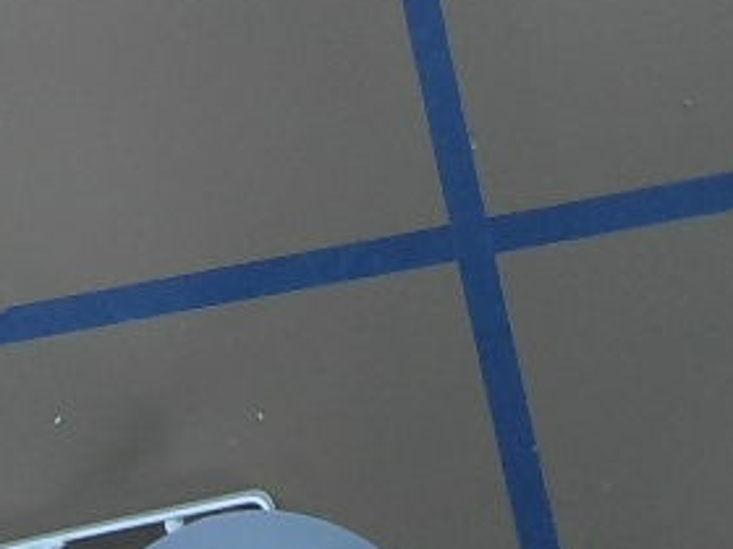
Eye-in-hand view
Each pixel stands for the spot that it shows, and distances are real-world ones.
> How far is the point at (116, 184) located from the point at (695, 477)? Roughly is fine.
18 cm
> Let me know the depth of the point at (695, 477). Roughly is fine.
34 cm
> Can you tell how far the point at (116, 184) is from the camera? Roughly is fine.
35 cm
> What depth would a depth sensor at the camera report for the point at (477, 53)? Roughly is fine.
35 cm
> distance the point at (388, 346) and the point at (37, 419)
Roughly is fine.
10 cm
